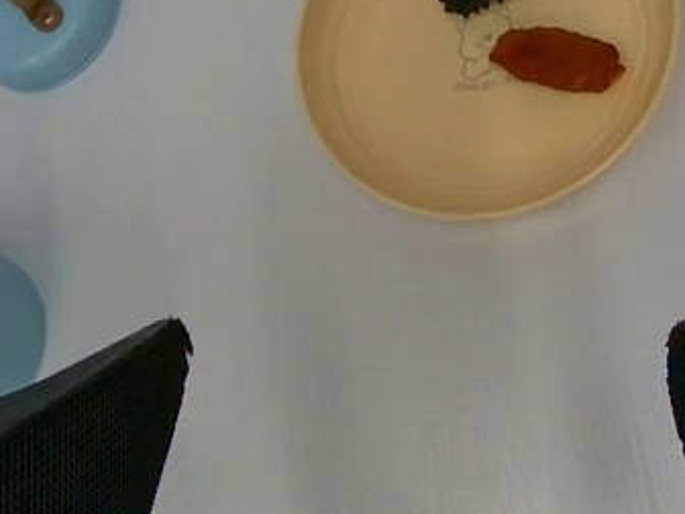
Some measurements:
**As seen in the photo, which lies farther from the camera: pixel (490, 349) or the lid at (37, 5)?**
the lid at (37, 5)

**Tell me the distance between the camera and the orange-yellow plate at (400, 164).**
42.3cm

**Say the depth of pixel (437, 329).**
40.5cm

**the depth at pixel (155, 1)?**
50.9cm

**Please determine how far apart the lid at (37, 5) and the orange-yellow plate at (400, 164) are.**
25.0cm

